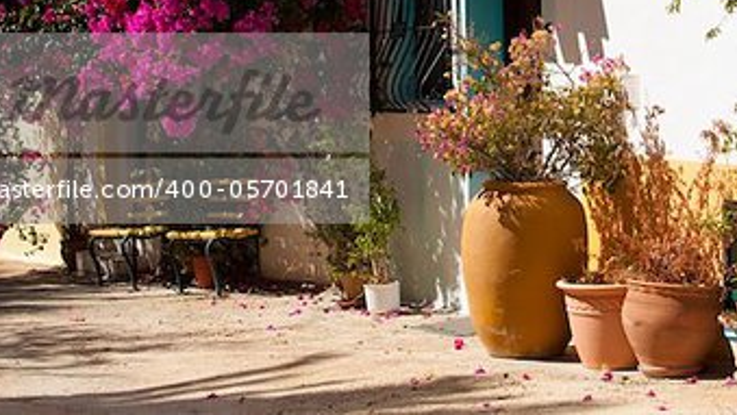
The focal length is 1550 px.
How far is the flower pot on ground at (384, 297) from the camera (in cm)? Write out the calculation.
Edge pixels: (364, 297), (400, 297)
Physical size ≈ 28.1 cm
Size in pixels = 400 - 364 = 36 px
Distance = focal length × physical size / size in pixels = 1550 × 28.1 / 36 = 1209.9 cm
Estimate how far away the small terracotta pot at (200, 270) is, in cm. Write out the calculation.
Edge pixels: (199, 255), (204, 289)
Physical size ≈ 31.1 cm
Size in pixels = √((204 - 199)² + (289 - 255)²) = 34 px
Distance = focal length × physical size / size in pixels = 1550 × 31.1 / 34 = 1417.8 cm
